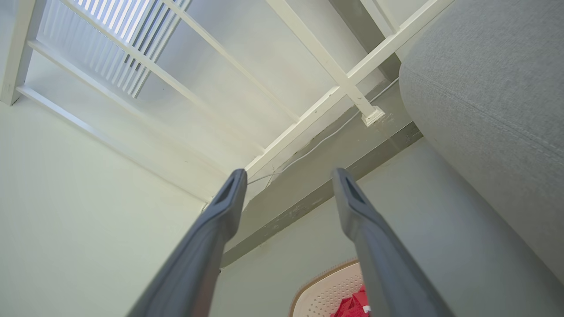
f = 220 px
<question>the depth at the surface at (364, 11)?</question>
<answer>29.9 inches.</answer>
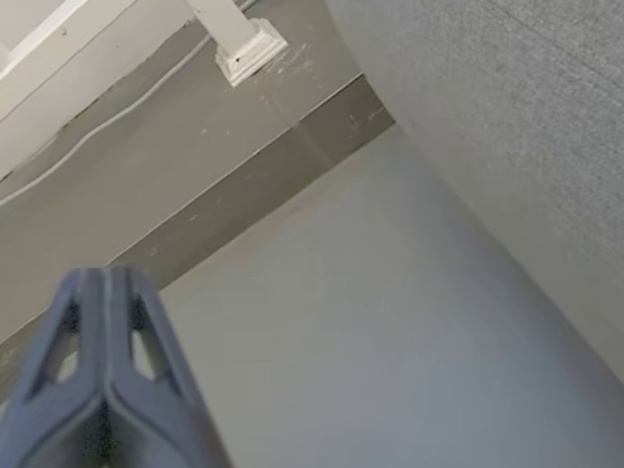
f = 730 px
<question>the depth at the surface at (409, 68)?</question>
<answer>15.4 inches.</answer>
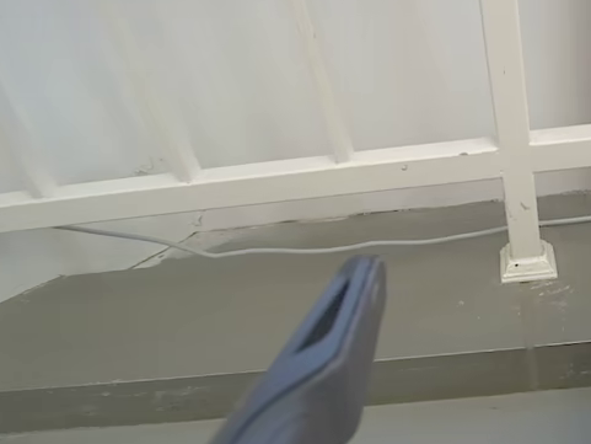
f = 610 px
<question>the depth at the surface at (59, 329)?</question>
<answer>38.0 inches.</answer>
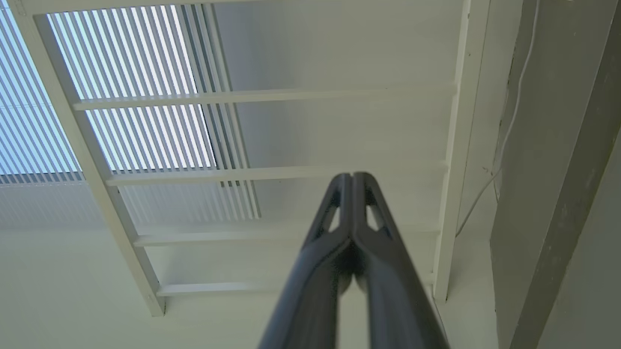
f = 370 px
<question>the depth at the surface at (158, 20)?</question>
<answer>32.5 inches.</answer>
